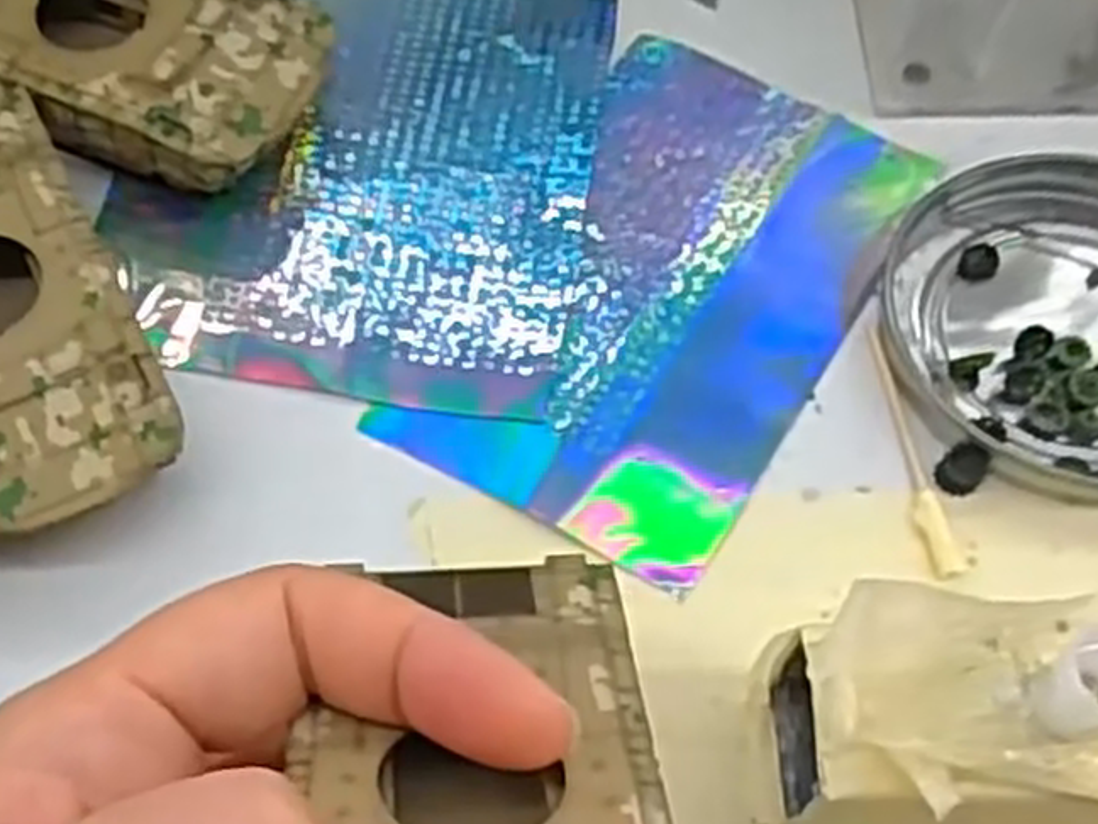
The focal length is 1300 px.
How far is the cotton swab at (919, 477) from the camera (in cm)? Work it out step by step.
Opposite edges: (868, 327), (964, 574)
Physical size: about 5.2 cm
Size in pixels = sqrt((964 - 868)^2 + (574 - 327)^2) = 265 px
Distance from the camera = focal length * physical size / size in pixels = 1300 * 5.2 / 265 = 25.5 cm
